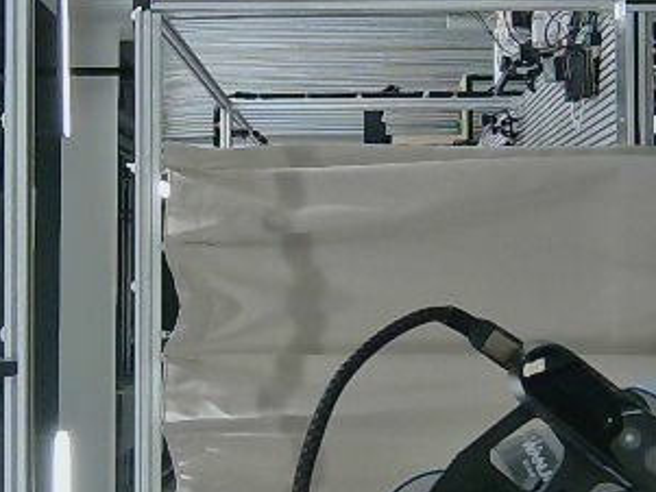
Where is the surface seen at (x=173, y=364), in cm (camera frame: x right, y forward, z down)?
(-29.4, 191.7, 22.6)

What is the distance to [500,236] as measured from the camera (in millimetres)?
1881

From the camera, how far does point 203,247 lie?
193.1 cm

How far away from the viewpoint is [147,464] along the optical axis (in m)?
1.906

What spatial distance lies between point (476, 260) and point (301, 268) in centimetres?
33.0

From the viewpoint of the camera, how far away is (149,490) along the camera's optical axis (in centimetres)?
191.2

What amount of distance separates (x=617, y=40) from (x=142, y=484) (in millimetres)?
1250

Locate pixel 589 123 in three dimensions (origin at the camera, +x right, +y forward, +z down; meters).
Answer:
(0.558, 2.142, -0.263)

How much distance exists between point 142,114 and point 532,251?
790 millimetres

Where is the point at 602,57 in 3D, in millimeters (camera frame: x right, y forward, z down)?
(560, 2048, -385)

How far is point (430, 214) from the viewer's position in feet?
6.192

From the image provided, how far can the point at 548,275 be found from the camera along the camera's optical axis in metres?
1.882

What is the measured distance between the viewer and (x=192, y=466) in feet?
6.338

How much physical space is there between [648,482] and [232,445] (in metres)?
1.616

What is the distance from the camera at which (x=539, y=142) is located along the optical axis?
8.876 feet

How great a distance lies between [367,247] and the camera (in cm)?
190.2
